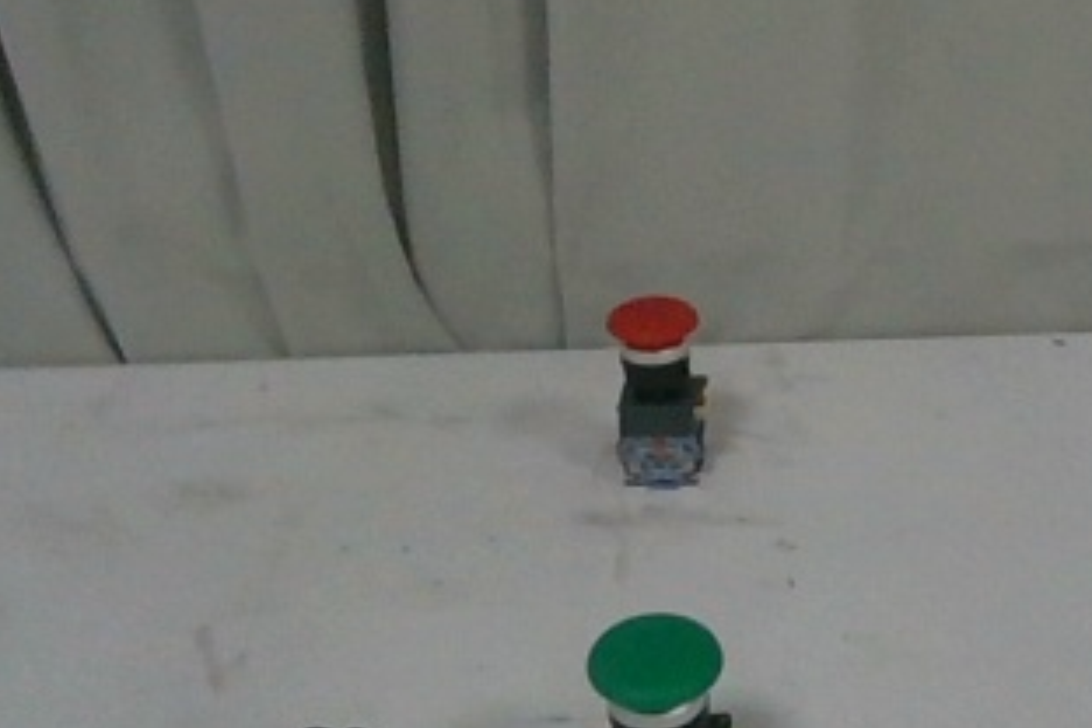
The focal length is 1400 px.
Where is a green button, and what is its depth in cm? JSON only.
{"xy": [656, 666], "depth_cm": 39.4}
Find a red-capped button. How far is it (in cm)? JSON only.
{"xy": [656, 320], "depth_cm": 58.1}
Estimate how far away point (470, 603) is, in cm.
54.1
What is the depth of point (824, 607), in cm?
53.2
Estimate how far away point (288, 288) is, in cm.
68.6
